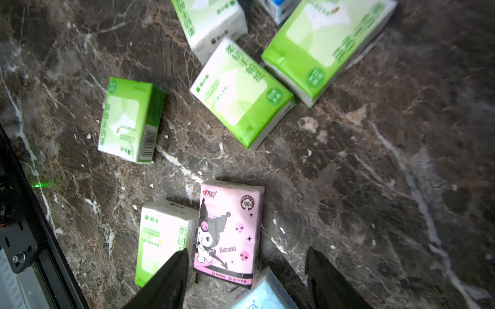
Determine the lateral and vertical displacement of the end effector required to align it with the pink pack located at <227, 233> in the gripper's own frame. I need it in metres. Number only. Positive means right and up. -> [-0.015, -0.026]
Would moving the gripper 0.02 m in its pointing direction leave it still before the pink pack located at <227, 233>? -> yes
